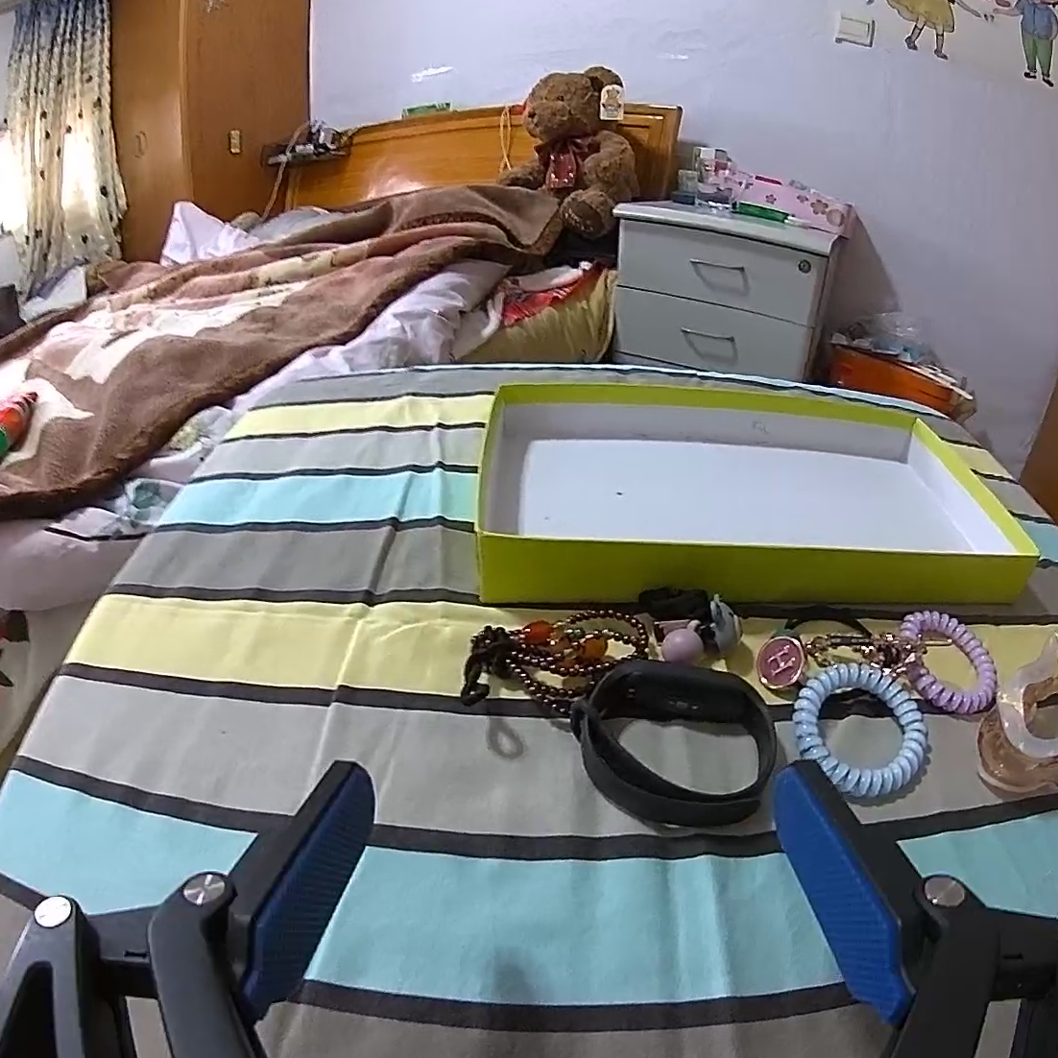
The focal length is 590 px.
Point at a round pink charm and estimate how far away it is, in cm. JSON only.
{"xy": [780, 660], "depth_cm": 21.0}
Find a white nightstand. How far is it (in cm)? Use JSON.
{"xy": [721, 291], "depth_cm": 94.1}
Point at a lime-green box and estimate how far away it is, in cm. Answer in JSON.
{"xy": [609, 491], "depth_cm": 29.9}
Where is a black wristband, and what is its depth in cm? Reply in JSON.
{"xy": [636, 690], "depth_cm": 19.7}
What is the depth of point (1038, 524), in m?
0.315
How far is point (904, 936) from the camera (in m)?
0.062
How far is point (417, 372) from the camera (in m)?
0.420
